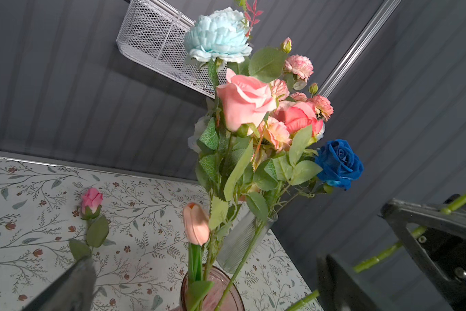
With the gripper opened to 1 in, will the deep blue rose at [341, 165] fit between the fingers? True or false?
False.
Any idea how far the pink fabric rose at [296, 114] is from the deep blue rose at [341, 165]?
3.6 in.
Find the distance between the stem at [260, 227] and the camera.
13.0 in.
